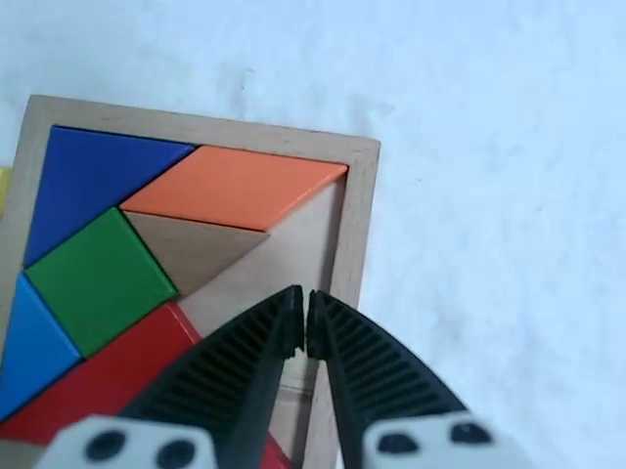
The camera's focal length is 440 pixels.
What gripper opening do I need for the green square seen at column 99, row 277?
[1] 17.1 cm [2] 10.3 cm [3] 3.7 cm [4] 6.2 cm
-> [3] 3.7 cm
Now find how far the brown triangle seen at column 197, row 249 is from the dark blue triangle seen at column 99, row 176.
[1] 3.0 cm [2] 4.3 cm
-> [2] 4.3 cm
